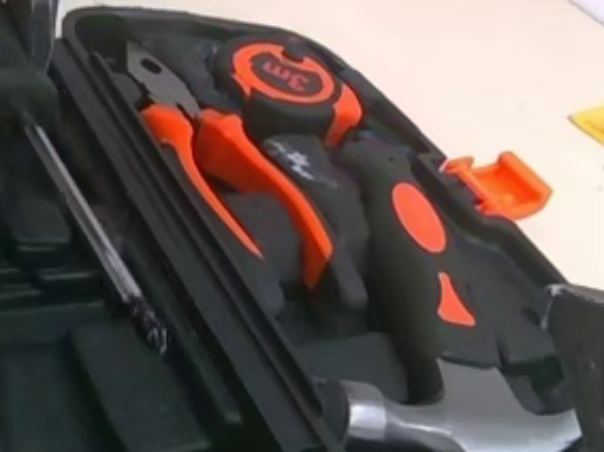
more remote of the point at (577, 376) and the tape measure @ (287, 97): the tape measure @ (287, 97)
